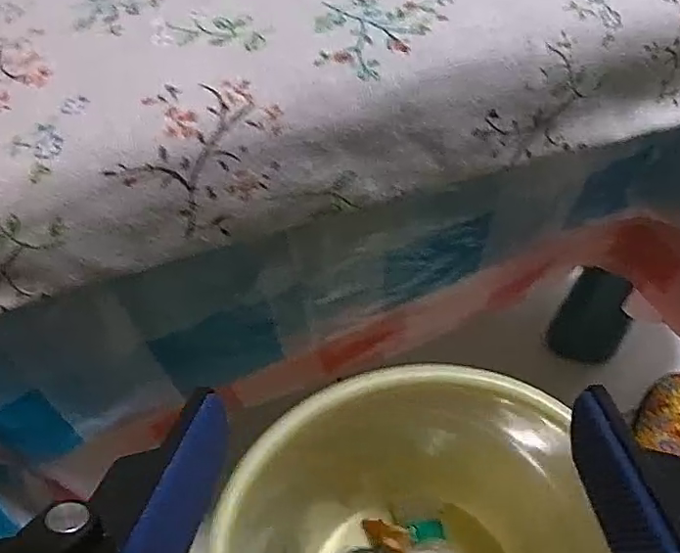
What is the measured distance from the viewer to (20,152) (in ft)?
0.550

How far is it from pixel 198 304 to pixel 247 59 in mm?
101

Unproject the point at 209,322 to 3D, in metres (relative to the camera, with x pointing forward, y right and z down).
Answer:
(0.250, -0.055, 0.019)

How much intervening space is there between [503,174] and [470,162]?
0.041m

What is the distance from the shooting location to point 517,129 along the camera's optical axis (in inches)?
8.12

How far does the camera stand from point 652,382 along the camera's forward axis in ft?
1.801

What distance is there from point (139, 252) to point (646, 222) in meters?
0.326

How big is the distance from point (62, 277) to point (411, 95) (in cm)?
12.8

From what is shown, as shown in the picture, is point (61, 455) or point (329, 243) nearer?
point (329, 243)

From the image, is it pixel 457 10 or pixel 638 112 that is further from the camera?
pixel 638 112

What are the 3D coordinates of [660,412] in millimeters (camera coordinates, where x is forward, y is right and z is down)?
(483, 287, 128)

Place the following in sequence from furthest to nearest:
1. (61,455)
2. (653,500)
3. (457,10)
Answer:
(61,455), (457,10), (653,500)

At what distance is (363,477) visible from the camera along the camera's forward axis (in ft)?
1.467

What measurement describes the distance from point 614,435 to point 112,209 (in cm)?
15.1

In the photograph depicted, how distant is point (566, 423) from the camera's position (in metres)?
0.286

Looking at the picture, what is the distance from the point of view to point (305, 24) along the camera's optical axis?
0.193 meters

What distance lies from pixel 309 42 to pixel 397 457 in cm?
31.3

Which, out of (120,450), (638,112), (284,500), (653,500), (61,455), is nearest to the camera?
(653,500)

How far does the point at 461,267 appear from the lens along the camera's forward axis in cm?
30.2

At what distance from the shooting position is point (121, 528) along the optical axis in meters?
0.077

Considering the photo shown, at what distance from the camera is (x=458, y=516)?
1.528 feet

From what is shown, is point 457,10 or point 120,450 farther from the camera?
point 120,450

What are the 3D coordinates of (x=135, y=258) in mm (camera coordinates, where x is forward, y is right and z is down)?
(190, -67, -5)
